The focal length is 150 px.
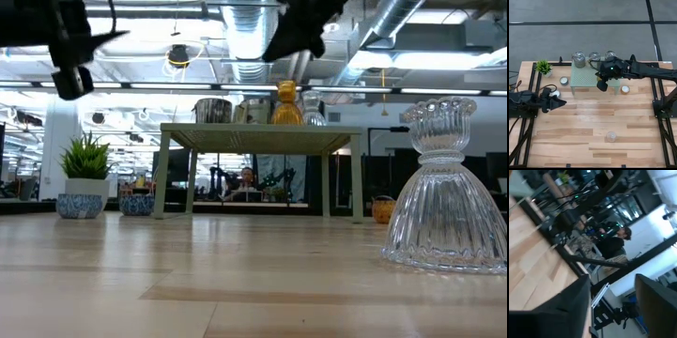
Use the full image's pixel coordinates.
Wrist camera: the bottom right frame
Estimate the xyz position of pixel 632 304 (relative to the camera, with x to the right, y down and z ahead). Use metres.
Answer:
(0.236, 0.299, 0.876)

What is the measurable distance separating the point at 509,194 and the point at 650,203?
4.572 metres

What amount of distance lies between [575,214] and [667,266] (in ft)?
13.477

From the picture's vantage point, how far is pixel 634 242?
4231 millimetres

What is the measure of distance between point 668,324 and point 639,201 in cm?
468.3

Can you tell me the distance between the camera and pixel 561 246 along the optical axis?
0.774 meters

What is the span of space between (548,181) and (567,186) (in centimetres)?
28.2

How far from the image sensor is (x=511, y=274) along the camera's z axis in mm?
399

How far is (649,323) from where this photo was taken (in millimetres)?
82

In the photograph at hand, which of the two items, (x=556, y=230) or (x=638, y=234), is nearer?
(x=556, y=230)

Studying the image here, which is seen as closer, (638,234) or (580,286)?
(580,286)

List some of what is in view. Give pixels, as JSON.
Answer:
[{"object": "person", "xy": [612, 244]}]

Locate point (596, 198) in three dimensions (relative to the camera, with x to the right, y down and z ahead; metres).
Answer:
(0.015, -0.231, 0.631)

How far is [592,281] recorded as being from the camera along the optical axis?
2.873ft

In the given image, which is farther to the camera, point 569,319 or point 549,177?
point 549,177

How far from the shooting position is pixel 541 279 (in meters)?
0.501

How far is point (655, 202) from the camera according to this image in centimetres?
425.3

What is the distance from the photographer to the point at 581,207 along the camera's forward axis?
0.668 meters
